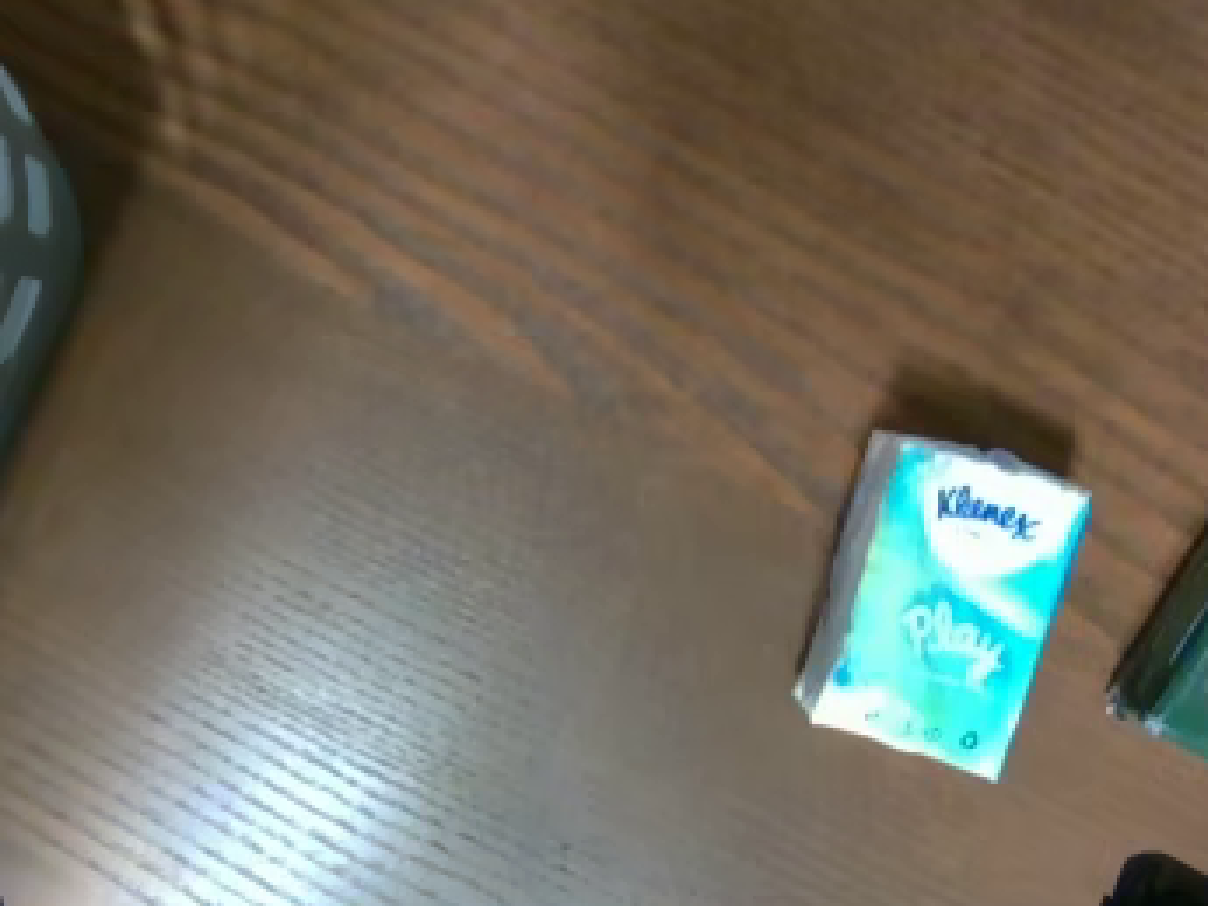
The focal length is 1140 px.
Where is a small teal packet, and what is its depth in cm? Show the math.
Position in the image: (964, 522)
Edge pixels: (895, 746), (986, 452)
Size in the image = √((986 - 895)² + (746 - 452)²) = 308 px
Actual size ≈ 7.5 cm
Depth = focal length · actual size / size in the image = 1140 · 7.5 / 308 = 27.8 cm
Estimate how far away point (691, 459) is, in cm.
30.5
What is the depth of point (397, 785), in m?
0.317
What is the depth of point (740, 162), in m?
0.298
